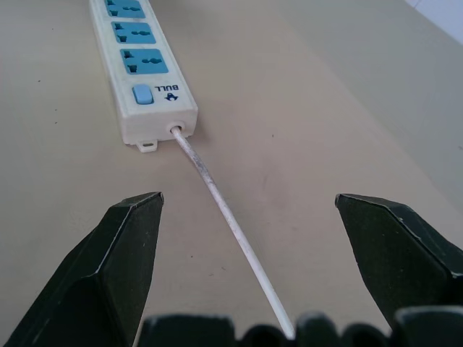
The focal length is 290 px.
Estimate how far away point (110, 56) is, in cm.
22.9
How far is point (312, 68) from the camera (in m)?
0.382
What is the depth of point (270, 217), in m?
0.226
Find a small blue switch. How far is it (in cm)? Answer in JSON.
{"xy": [143, 95], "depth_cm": 20.8}
